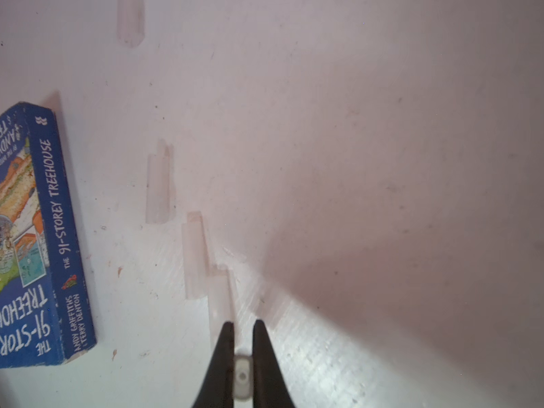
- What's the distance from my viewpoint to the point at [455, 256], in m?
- Approximately 0.096 m.
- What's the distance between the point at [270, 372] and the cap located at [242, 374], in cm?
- Roughly 0.8 cm.
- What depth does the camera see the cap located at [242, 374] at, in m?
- 0.066 m or so.
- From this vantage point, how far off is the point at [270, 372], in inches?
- About 2.7 in.
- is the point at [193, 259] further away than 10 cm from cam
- Yes
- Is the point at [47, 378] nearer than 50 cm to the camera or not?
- Yes
